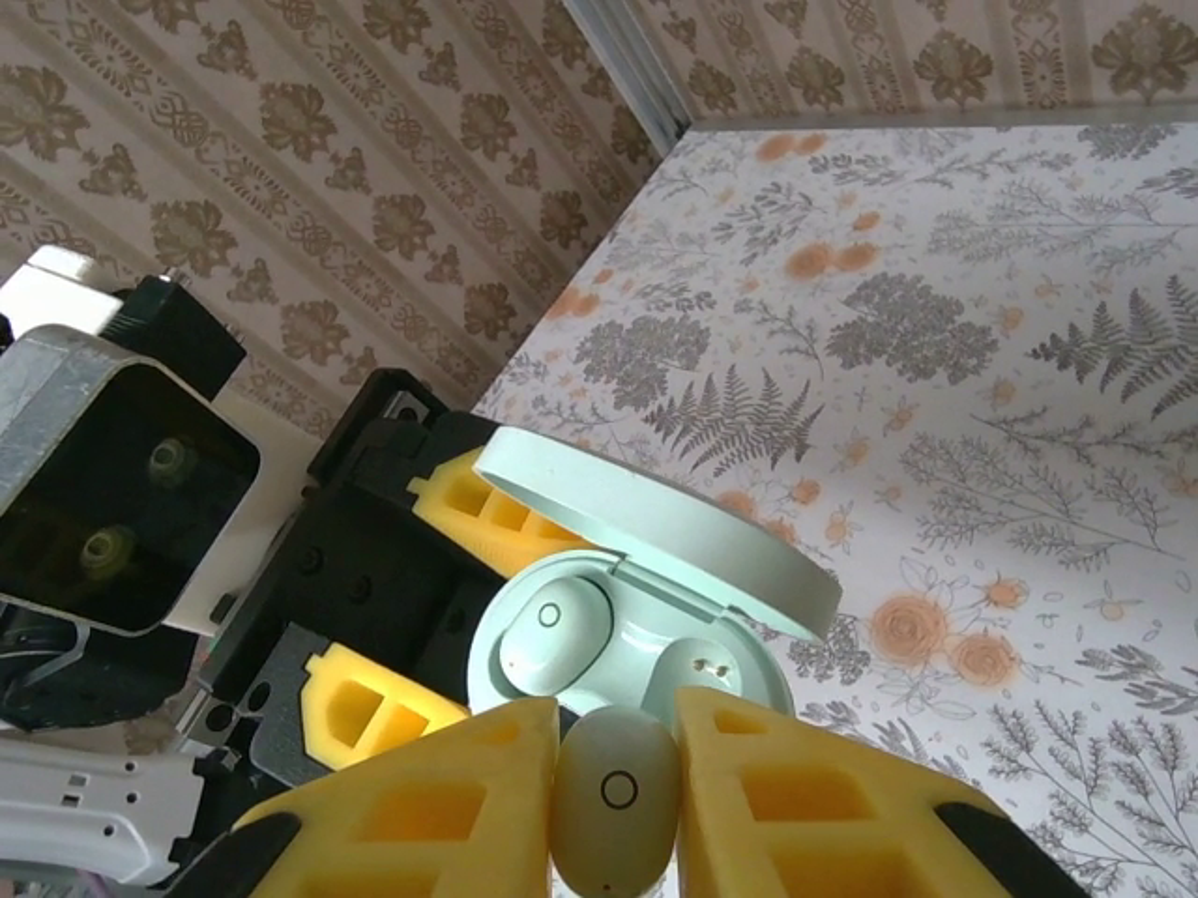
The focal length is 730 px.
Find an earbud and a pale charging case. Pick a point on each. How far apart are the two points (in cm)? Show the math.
Earbud: at (558, 631), depth ~ 12.6 cm
Pale charging case: at (667, 599), depth ~ 12.6 cm
Offset in the image plane ~ 1.9 cm
Depth offset = 12.6 - 12.6 = 0.0 cm
Distance = sqrt(offset in the image plane**2 + depth offset**2) = sqrt(1.9**2 + 0.0**2) = 1.9 cm
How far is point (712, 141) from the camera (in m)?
0.80
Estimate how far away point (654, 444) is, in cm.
60.0
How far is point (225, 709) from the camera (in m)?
0.17
